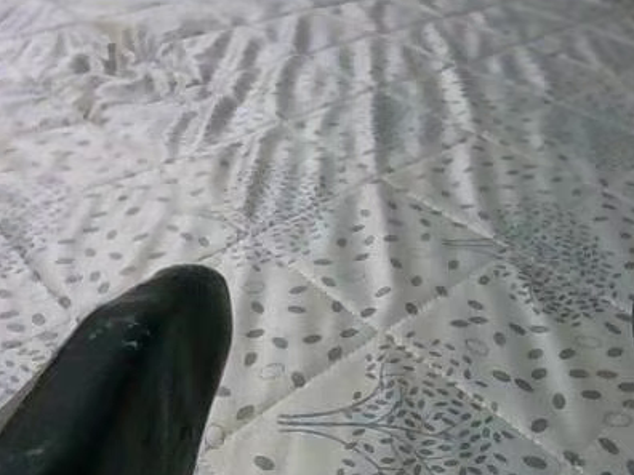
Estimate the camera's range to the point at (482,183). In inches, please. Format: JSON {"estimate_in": 16.2}
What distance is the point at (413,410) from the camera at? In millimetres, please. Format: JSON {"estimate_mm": 267}
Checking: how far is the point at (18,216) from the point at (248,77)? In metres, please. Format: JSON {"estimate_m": 0.225}
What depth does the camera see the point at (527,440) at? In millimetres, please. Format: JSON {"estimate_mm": 252}
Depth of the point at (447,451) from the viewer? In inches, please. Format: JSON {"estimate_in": 9.8}
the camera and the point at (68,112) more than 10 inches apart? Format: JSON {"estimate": true}
